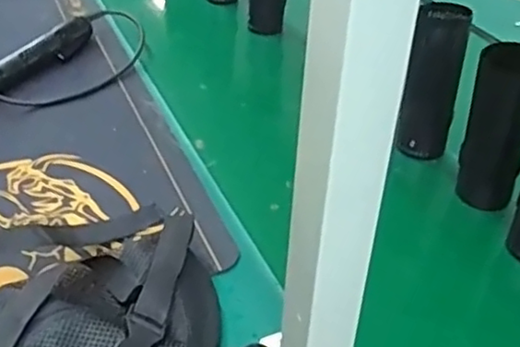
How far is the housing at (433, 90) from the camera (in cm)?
71.2
